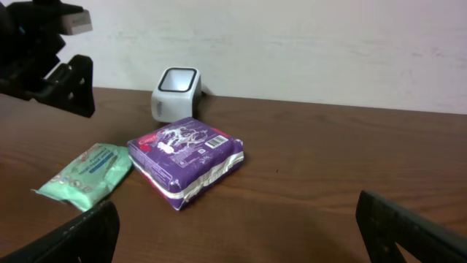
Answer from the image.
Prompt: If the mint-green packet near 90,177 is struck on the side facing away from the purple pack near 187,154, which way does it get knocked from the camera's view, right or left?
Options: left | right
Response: right

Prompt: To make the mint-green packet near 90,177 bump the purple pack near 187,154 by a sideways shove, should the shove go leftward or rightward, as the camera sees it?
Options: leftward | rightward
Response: rightward

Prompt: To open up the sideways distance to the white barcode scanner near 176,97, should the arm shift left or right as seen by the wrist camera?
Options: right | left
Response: right

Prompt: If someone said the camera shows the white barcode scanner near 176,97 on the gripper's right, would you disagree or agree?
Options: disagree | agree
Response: disagree

